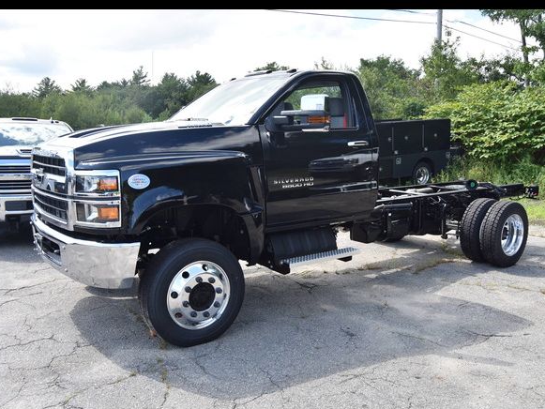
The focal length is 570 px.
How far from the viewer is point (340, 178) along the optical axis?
18.4ft

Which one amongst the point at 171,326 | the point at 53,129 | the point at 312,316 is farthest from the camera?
the point at 53,129

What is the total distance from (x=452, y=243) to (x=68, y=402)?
6329 millimetres

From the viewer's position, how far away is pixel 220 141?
4.84 m

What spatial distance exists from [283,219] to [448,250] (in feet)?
12.0

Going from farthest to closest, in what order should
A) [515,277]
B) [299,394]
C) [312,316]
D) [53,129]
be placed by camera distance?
[53,129] → [515,277] → [312,316] → [299,394]

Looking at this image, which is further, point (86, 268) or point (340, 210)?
point (340, 210)

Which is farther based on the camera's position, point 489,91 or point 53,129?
point 489,91

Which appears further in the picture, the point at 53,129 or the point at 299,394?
the point at 53,129

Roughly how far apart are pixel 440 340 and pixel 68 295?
12.3ft

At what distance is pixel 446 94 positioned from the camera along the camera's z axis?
21754mm

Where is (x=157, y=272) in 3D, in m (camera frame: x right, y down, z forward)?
(-0.89, 0.53, 4.41)

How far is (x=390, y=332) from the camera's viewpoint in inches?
191

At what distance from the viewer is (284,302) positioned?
5.75m

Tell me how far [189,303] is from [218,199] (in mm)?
876

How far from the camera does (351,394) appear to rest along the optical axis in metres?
3.73

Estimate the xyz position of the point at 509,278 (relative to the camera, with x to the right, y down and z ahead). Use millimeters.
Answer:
(2730, 847, 6535)

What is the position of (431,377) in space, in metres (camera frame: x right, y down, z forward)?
(1.12, 1.21, 3.97)

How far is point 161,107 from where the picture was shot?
163 feet

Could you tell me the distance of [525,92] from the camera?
48.3 ft

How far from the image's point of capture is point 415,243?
859cm

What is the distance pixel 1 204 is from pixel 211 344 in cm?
491

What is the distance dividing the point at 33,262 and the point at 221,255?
3.93m
